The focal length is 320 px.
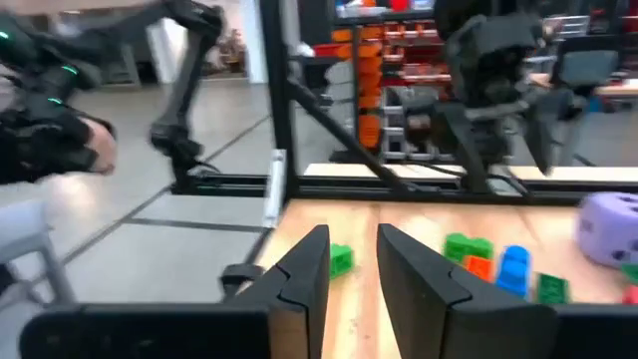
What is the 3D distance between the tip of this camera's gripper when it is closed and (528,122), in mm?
289

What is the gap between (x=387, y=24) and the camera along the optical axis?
84.10 inches

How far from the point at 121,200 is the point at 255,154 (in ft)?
4.162

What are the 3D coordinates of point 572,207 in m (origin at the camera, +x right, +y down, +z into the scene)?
(0.448, 0.047, 0.567)

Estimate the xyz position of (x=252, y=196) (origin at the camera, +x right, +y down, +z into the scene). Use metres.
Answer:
(-0.146, 0.034, 0.693)

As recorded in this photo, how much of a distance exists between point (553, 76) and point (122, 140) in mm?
4549

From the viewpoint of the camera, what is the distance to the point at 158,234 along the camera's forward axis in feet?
6.854

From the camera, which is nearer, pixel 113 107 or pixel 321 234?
pixel 321 234

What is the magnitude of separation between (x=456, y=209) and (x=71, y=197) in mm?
3156

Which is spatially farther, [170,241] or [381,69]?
[381,69]

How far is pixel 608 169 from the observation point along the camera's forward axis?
26.43 inches

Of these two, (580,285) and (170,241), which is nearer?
(580,285)

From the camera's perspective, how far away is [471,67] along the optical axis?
31.3 cm

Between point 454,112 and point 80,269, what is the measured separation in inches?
86.13

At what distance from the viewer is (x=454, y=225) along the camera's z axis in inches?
21.29

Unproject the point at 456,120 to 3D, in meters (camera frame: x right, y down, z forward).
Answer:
(0.133, -0.060, 0.315)

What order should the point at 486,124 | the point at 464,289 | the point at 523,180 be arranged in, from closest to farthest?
the point at 464,289, the point at 486,124, the point at 523,180

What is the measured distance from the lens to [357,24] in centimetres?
229.4

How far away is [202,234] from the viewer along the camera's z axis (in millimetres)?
2067

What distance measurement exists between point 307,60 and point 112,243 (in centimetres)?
286.0

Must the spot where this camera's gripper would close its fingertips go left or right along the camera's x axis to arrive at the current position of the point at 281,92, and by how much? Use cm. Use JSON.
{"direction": "left", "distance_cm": 8.0}

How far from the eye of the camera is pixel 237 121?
434.0cm

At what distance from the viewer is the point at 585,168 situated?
686 millimetres

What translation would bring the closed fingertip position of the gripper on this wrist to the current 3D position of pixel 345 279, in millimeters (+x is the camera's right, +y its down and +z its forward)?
(24, 117, 334)

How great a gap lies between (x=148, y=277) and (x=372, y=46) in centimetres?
205.6

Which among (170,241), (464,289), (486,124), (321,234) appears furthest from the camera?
(170,241)

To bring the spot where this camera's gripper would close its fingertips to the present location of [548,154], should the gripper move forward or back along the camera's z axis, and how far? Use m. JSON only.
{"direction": "forward", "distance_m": 0.179}
